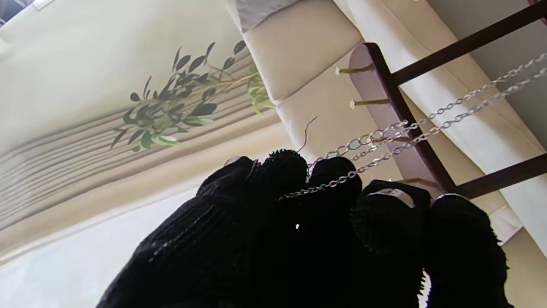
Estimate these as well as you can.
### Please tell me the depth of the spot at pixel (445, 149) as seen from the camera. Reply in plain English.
Around 48.1 cm.

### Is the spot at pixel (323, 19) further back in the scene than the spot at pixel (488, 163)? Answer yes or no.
Yes

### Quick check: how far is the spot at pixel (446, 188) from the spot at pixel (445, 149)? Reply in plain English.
~24.4 cm

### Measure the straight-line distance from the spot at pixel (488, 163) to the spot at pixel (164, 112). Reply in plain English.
Around 56.7 cm.

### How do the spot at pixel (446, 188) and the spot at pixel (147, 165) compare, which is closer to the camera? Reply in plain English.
Closer: the spot at pixel (446, 188)

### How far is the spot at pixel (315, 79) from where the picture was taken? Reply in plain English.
It's 63.2 cm away.

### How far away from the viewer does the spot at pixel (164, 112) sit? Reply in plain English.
Roughly 66.9 cm.

